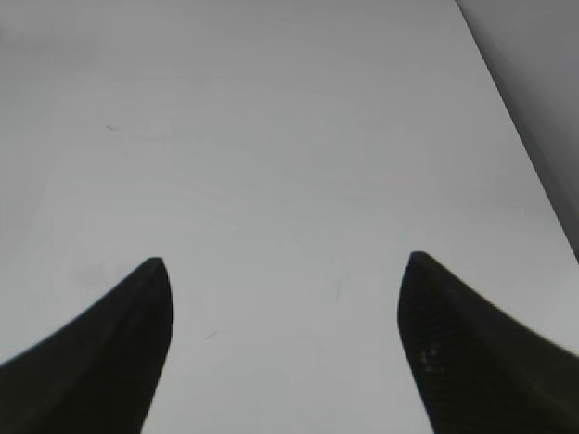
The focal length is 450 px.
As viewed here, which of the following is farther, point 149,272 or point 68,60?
point 68,60

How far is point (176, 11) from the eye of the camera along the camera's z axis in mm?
561

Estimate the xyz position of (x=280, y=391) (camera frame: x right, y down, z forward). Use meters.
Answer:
(-0.006, 0.114, 0.305)

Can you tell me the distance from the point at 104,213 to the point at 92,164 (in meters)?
0.059

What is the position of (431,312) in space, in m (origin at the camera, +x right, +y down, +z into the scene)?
(0.032, 0.021, 0.102)

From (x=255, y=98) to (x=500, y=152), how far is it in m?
0.252

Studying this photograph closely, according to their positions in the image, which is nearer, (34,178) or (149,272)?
(149,272)

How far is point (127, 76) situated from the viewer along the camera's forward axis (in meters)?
0.485

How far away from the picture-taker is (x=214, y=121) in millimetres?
451

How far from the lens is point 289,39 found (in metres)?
0.538

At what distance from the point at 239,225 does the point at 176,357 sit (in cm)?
11.4

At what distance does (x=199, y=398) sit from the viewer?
0.300 m

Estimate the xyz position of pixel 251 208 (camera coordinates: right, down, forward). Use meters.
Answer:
(-0.032, -0.008, 0.391)

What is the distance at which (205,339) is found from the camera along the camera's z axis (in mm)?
322

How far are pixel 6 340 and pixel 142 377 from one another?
27.2cm

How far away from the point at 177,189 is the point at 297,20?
29.6 cm

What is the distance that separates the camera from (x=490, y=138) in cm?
45.5

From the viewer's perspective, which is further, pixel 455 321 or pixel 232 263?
pixel 232 263

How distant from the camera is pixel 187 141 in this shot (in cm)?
43.3

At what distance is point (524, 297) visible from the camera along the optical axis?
0.354 m

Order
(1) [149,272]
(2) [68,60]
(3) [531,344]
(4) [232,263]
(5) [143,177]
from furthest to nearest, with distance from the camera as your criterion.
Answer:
(2) [68,60]
(5) [143,177]
(4) [232,263]
(1) [149,272]
(3) [531,344]

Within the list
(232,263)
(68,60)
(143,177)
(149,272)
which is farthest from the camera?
(68,60)

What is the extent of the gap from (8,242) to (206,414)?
206 mm
